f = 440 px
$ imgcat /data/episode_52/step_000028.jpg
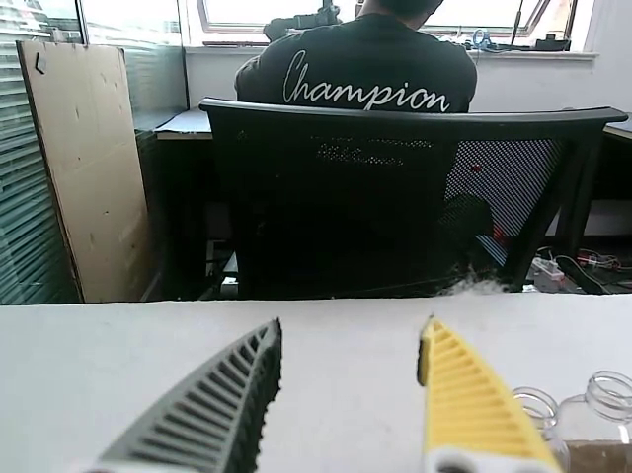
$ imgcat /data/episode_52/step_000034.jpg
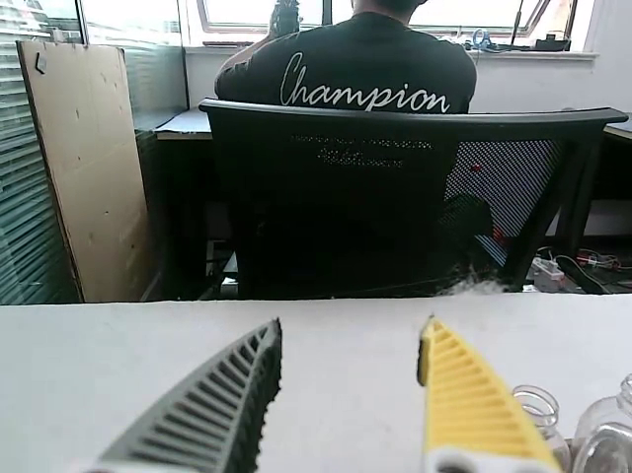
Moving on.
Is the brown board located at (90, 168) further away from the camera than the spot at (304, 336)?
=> yes
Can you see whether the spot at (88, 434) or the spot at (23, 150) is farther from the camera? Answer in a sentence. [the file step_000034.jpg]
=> The spot at (23, 150) is the farther one.
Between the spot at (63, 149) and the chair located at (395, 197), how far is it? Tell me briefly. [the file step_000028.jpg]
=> Close to 71.2 centimeters.
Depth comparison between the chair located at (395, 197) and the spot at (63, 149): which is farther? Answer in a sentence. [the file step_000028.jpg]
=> That's the spot at (63, 149).
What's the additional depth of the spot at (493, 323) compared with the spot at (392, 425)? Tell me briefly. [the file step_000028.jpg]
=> by 11.4 centimeters
